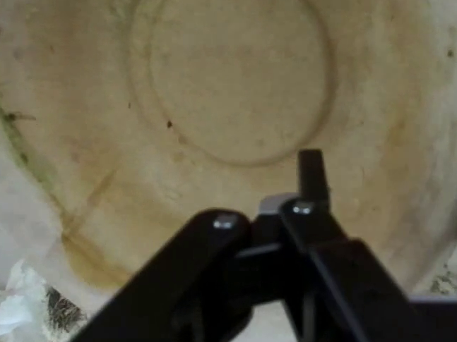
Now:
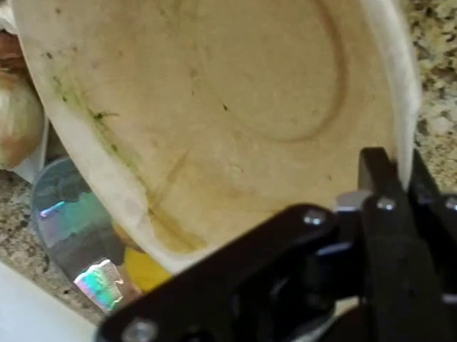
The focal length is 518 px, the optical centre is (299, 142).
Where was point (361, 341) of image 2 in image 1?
on the gripper
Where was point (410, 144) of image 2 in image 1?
moved
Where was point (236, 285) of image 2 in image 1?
on the gripper
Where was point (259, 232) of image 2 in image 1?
on the gripper
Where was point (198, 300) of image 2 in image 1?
on the gripper
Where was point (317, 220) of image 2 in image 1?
on the gripper
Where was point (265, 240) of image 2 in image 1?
on the gripper
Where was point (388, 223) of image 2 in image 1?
on the gripper
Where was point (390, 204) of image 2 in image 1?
on the gripper
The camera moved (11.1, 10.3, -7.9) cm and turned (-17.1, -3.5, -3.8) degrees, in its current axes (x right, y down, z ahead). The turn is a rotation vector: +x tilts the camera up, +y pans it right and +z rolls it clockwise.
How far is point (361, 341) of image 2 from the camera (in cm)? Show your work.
Same point in image 1: it moves with the camera, so can't triangulate
Estimated depth ≈ 8.6 cm
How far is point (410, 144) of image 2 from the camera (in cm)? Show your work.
Same point in image 1: it moved, so can't triangulate
Estimated depth ≈ 15.0 cm
